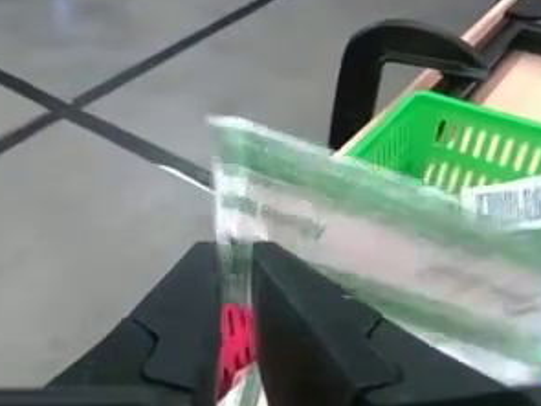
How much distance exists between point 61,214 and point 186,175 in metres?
0.374

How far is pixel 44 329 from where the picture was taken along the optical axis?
1.274 metres

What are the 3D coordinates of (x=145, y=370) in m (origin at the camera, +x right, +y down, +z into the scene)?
(-0.013, 0.017, 0.061)

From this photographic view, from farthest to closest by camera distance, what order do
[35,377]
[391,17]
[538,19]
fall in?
[391,17]
[35,377]
[538,19]

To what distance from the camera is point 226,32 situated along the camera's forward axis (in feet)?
8.127

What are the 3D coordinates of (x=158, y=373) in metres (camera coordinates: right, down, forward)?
(-0.012, 0.017, 0.061)

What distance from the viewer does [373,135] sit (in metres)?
0.310

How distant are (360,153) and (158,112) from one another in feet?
5.783

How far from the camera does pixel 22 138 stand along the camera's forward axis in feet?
6.020

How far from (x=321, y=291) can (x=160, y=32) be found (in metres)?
2.540

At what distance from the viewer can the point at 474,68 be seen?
434 millimetres

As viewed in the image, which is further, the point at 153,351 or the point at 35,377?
the point at 35,377

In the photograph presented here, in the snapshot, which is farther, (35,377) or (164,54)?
(164,54)

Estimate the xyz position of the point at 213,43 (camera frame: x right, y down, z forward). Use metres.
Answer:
(-0.237, -0.654, 2.398)

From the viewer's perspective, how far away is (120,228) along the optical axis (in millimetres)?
1540

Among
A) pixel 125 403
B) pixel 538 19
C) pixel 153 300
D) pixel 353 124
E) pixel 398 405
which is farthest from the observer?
pixel 538 19

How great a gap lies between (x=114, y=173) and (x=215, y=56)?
0.812 metres

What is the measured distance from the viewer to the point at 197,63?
226.6 centimetres

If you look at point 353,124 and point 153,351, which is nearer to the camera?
point 153,351

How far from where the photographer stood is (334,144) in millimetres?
496

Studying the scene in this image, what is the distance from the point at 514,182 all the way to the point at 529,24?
0.242 meters

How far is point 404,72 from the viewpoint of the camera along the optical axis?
46.8cm
